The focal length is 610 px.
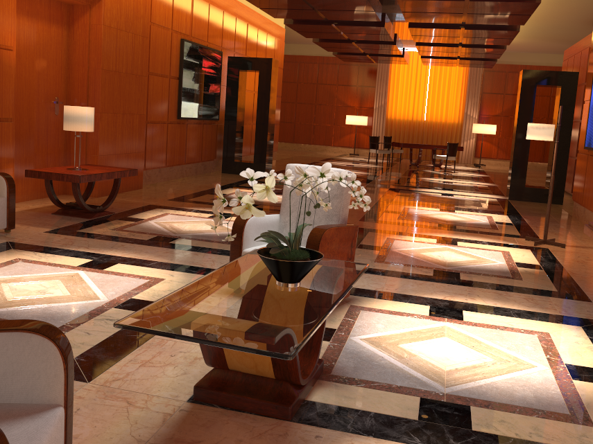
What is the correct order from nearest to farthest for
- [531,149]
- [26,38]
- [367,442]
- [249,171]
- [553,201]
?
[367,442] → [249,171] → [26,38] → [553,201] → [531,149]

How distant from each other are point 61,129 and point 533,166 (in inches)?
732

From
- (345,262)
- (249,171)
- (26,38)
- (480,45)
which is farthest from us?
(480,45)

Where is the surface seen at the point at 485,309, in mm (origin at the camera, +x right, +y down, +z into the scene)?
(1400, 649, 4600)

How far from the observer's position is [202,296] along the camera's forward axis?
9.13 feet

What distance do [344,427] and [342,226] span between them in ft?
5.99

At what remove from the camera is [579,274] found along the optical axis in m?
5.98

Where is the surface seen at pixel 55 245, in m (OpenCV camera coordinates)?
(-2.22, 0.22, 5.64)

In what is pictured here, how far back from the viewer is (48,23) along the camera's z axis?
7.91 metres

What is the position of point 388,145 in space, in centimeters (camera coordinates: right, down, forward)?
(306, -258, 2047)

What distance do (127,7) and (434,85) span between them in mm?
16172

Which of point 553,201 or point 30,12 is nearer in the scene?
point 30,12

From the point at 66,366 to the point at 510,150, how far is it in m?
22.7

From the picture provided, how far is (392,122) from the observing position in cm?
2355

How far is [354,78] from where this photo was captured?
23.7 meters

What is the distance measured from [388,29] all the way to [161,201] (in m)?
7.09

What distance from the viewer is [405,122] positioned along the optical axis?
23420 millimetres

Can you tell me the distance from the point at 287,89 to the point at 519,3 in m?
15.6

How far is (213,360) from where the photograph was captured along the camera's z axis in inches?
115

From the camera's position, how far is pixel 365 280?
5.18 metres

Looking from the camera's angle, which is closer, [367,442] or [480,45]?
[367,442]

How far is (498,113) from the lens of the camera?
2261cm

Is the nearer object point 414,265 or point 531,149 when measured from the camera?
point 414,265
